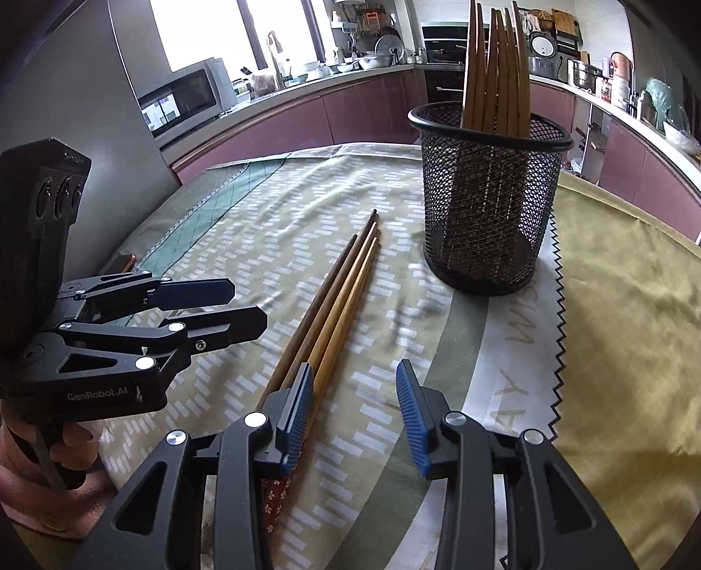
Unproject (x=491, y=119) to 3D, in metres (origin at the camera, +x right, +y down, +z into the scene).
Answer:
(0.086, -0.113, 0.120)

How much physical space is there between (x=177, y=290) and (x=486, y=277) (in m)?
0.19

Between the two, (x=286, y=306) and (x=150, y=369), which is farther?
(x=286, y=306)

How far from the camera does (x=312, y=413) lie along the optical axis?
0.413 ft

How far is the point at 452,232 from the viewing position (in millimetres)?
137

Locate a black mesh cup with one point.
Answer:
(486, 206)

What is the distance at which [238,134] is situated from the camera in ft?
2.17

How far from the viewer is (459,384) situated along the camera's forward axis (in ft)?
0.40

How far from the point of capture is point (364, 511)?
9.3cm

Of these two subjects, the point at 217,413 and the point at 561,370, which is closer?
the point at 561,370

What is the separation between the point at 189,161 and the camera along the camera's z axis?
0.56 m

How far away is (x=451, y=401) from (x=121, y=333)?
15.1 centimetres

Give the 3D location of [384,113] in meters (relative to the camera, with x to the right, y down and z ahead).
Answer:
(0.213, -1.241, 1.428)

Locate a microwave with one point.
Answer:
(184,97)

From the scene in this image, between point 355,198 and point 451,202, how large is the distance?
14.1 cm

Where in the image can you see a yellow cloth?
[627, 329]

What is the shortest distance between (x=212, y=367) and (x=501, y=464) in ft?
0.55

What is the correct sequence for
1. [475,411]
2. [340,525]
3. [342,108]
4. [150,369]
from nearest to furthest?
[150,369], [340,525], [475,411], [342,108]

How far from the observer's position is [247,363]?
0.15 m

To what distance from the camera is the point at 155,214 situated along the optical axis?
38.6 centimetres
